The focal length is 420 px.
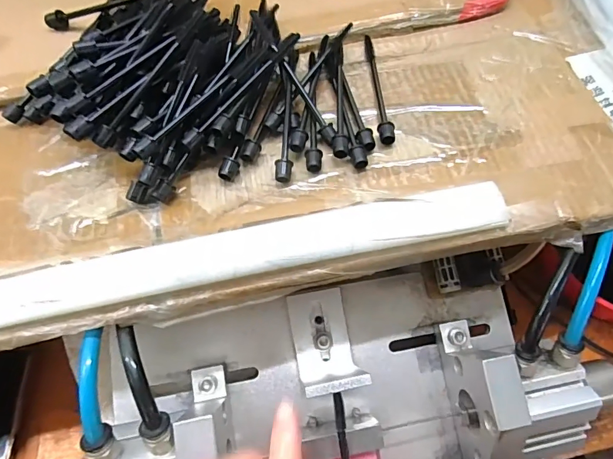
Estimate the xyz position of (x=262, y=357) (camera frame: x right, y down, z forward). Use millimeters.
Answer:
(-29, 87, 290)

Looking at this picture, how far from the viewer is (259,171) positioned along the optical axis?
0.856 feet

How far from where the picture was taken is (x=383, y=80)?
0.29m

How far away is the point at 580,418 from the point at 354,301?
150mm

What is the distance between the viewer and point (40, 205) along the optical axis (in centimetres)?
25.7

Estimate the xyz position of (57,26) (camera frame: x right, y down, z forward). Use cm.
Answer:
(-17.4, -14.3, 30.6)

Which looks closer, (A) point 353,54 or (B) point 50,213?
(B) point 50,213

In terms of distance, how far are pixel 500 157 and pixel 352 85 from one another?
0.359 feet

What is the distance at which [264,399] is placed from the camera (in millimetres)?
284

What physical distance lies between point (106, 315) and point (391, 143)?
18.7 centimetres

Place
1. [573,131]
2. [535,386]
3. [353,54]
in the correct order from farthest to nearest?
[353,54] > [573,131] > [535,386]

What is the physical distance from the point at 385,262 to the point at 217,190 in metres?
0.11

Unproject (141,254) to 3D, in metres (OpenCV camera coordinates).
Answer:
(-0.085, 0.013, 0.225)

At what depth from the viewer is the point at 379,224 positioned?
0.23 m

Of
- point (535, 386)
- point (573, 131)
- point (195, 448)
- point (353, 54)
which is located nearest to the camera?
point (195, 448)

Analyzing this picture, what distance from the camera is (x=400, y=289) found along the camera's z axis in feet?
1.00

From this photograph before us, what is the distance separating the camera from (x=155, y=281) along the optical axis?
0.22 meters

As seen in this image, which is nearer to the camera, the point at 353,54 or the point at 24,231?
the point at 24,231

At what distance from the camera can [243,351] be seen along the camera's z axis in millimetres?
290

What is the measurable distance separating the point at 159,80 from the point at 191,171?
0.06 metres

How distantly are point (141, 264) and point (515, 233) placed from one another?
20.3 cm

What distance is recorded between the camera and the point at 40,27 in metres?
0.31
